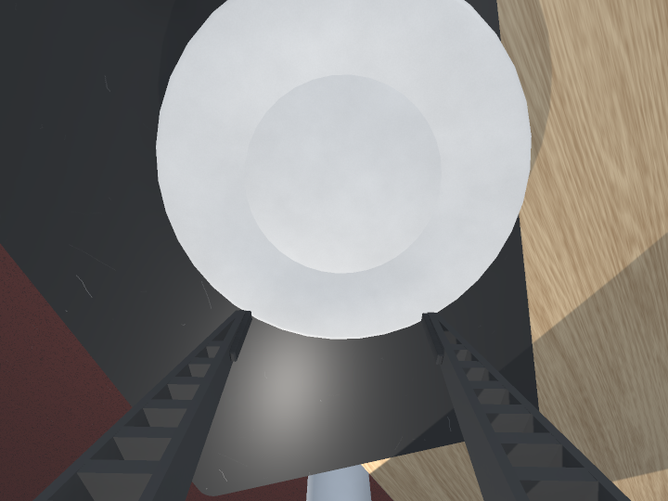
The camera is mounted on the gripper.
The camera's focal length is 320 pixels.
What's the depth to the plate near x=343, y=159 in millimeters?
231 mm or so.

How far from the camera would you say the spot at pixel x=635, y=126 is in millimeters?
Estimated at 228 mm.

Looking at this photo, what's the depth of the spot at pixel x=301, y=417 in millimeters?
I'd estimate 341 mm.

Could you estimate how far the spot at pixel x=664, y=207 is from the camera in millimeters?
Somewhere near 252 mm.

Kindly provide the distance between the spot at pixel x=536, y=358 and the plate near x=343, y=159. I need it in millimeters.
Around 271 mm.

